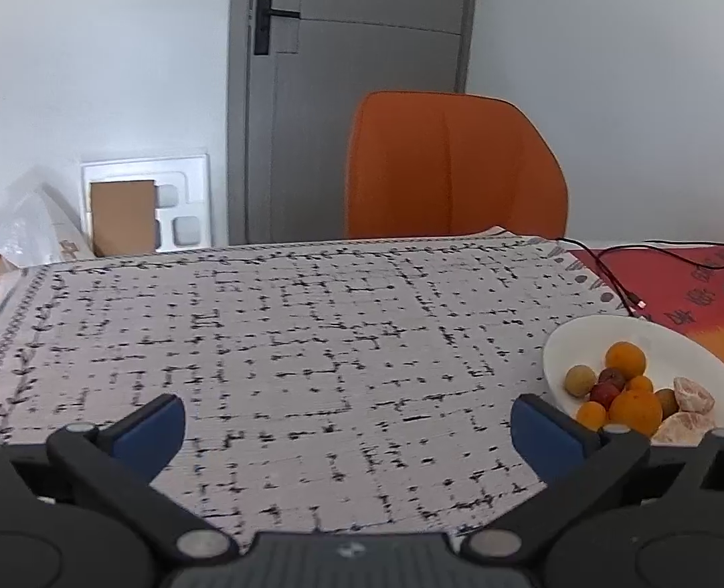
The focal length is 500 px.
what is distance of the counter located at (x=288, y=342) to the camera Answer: 0.415 m, roughly.
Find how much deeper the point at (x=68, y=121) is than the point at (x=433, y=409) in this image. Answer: It's 1.055 m farther away.
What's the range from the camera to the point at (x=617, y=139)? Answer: It's about 1.094 m away.
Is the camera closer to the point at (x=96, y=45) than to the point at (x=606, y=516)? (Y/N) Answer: N
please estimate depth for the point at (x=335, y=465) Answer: The point at (x=335, y=465) sits about 0.310 m away.
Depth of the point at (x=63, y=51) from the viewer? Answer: About 1.300 m from the camera.
